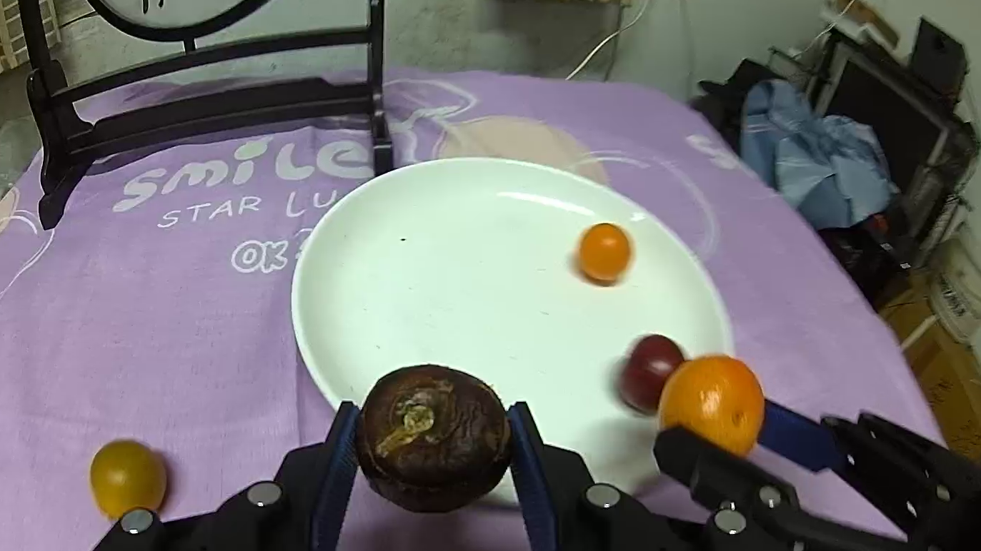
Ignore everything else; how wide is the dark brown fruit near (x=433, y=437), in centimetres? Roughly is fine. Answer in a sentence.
Measured across, the dark brown fruit near (x=433, y=437) comes to 4 centimetres.
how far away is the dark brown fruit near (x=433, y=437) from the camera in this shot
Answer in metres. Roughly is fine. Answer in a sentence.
The distance from the camera to the dark brown fruit near (x=433, y=437) is 0.10 metres.
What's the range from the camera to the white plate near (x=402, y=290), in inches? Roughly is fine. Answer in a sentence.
From the lens, the white plate near (x=402, y=290) is about 10 inches away.
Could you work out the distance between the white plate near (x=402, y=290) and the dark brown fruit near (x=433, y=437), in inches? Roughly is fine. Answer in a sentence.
Measured point to point, the white plate near (x=402, y=290) and the dark brown fruit near (x=433, y=437) are 7 inches apart.
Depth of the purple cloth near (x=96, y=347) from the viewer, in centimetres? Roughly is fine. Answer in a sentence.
Looking through the camera, the purple cloth near (x=96, y=347) is about 22 centimetres away.
